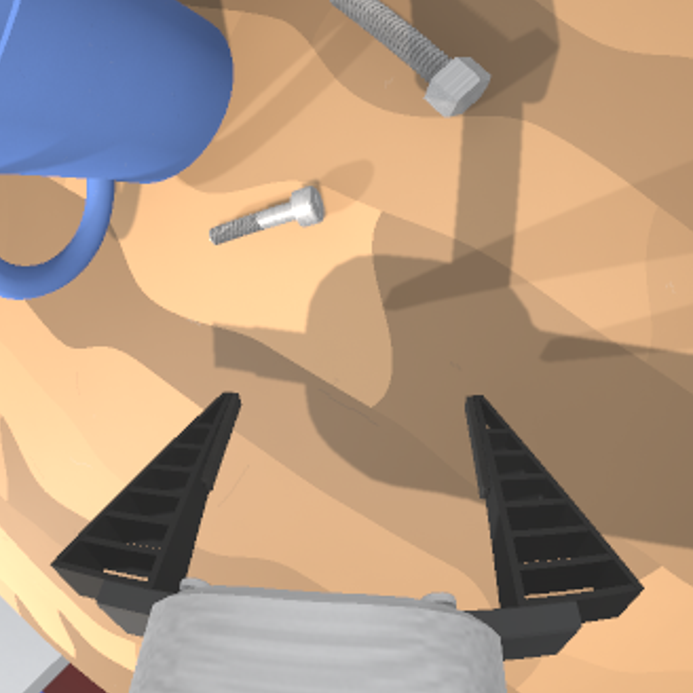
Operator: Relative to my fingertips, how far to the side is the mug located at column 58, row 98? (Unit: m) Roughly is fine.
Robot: For the mug located at column 58, row 98: 0.06 m left.
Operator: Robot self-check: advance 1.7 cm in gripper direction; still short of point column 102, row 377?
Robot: yes
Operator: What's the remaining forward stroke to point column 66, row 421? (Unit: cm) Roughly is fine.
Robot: Looks like 4 cm.
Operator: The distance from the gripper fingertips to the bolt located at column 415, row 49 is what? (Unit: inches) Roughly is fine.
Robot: My estimate: 4 in.
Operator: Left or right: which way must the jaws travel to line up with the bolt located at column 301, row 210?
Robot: Should be left.
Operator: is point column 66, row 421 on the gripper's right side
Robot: no
